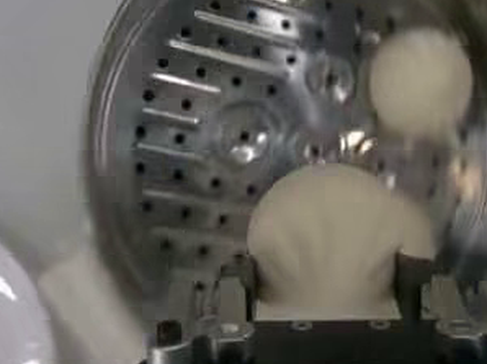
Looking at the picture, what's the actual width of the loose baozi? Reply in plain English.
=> 2.8 in
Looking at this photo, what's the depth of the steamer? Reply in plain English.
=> Maybe 14.0 in.
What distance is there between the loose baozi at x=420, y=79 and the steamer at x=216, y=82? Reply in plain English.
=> Somewhere around 5.3 in.
